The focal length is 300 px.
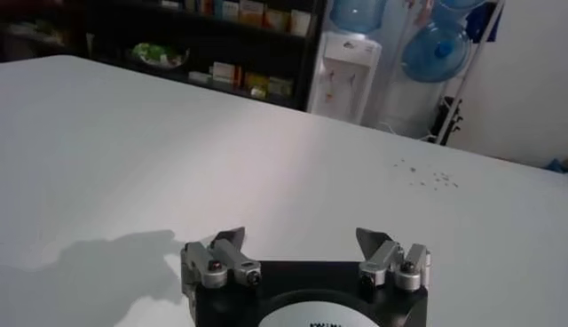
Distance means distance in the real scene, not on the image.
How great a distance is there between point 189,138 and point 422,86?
165.1 cm

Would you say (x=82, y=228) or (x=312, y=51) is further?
(x=312, y=51)

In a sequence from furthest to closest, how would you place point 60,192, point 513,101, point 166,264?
point 513,101 → point 60,192 → point 166,264

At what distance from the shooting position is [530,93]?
1.652 metres

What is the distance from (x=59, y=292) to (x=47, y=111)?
380mm

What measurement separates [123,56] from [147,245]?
80.18 inches

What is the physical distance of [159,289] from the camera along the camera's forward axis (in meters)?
0.247

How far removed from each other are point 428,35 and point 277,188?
1.328 metres

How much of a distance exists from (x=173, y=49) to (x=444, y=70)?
163.3 cm

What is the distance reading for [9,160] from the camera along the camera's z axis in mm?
358

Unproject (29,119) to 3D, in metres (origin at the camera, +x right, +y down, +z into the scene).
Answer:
(-0.396, -0.073, 0.448)

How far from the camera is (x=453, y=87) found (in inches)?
66.68

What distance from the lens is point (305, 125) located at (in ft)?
1.963

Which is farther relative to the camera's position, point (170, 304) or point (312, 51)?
point (312, 51)

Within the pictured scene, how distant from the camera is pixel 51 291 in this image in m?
0.231

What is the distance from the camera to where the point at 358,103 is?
5.046 ft

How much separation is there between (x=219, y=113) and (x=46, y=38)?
226.6cm

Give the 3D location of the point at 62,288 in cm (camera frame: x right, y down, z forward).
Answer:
(-18.0, 9.7, 23.4)

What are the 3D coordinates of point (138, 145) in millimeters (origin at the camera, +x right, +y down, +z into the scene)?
(-220, -32, 435)

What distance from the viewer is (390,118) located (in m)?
1.870

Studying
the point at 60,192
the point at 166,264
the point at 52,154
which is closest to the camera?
the point at 166,264

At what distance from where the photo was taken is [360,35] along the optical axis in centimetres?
145.5
